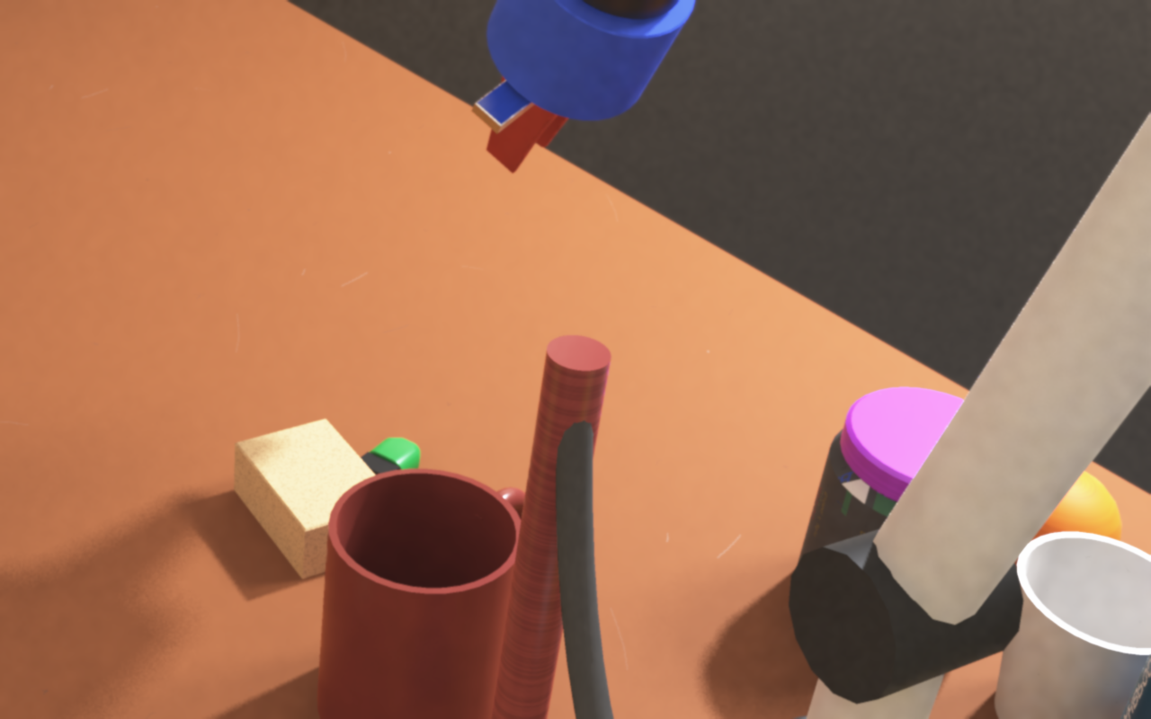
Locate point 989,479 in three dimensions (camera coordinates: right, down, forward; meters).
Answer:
(0.126, 0.037, 0.469)

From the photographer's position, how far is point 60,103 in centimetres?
106.8

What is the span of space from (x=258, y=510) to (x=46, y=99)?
486 mm

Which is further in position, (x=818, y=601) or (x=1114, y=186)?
(x=818, y=601)

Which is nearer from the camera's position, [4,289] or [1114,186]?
[1114,186]

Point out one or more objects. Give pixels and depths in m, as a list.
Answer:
- box [297, 487]: 0.702 m

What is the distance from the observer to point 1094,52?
415.9 centimetres

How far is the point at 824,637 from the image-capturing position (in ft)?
1.76

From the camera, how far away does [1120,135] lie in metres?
3.67

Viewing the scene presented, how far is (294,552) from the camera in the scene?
693mm

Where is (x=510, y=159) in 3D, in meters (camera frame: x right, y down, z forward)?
(-0.030, -0.092, 0.703)

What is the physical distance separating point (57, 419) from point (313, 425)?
5.28 inches

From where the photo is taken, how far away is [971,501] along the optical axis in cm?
47.7

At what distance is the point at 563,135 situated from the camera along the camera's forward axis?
3.23 m

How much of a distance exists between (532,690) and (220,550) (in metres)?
0.27

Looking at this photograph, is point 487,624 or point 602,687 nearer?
point 602,687

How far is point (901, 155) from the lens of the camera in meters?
3.39

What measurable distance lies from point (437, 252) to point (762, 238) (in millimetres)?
2049
